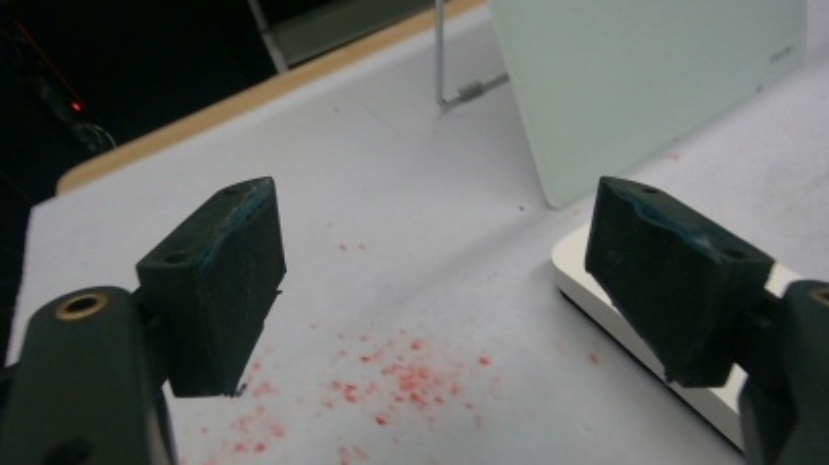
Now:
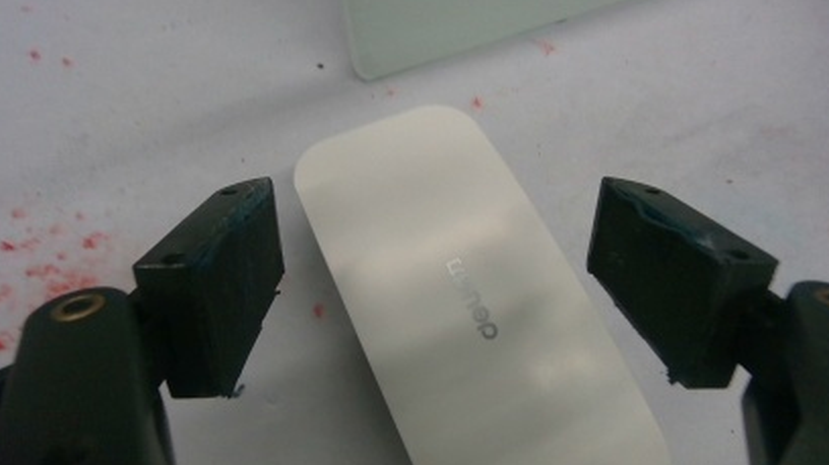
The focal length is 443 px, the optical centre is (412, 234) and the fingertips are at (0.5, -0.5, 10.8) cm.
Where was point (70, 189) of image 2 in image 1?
[390, 317]
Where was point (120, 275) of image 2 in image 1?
[443, 362]
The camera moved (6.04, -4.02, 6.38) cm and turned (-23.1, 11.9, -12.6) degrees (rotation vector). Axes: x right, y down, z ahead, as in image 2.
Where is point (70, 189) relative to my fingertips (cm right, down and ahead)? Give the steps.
Match in image 1: (390, 317)
Lens distortion: small
With the camera's turn undone = (390, 317) rotated by (23.1, -11.9, 12.6) degrees = (296, 119)
Shift in x = 296 - 70 = 226 px
Pixels from centre = 296 - 412 = -116 px
Depth = (focal length * move right - pixels from centre * move ahead) / shift = (443 * 6.04 - (-116) * 6.38) / 226 = (2675.72 - (-740.08)) / 226 = 3415.8 / 226 = 15.1 cm
Right of the camera = (x - centre x) * depth / focal length = (70 - 412) * 15.1 / 443 = -11.7 cm
Down from the camera = (y - centre y) * depth / focal length = (189 - 234) * 15.1 / 443 = -1.5 cm
Offset = (right, down, depth) - fingertips = (-11.7, -1.5, 15.1) - (0.5, -0.5, 10.8) = (-12.2, -1.0, 4.3) cm
Between the fingers? no
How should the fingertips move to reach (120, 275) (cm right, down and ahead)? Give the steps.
Match in image 1: (443, 362)
Lens distortion: small
With the camera's turn undone = (443, 362) rotated by (23.1, -11.9, 12.6) degrees = (342, 174)
Shift in x = 342 - 120 = 222 px
Pixels from centre = 342 - 412 = -70 px
Depth = (focal length * move right - pixels from centre * move ahead) / shift = (443 * 6.04 - (-70) * 6.38) / 222 = (2675.72 - (-446.6)) / 222 = 3122.32 / 222 = 14.1 cm
Right of the camera = (x - centre x) * depth / focal length = (120 - 412) * 14.1 / 443 = -9.3 cm
Down from the camera = (y - centre y) * depth / focal length = (275 - 234) * 14.1 / 443 = 1.3 cm
Offset = (right, down, depth) - fingertips = (-9.3, 1.3, 14.1) - (0.5, -0.5, 10.8) = (-9.8, 1.8, 3.3) cm
Between the fingers? no
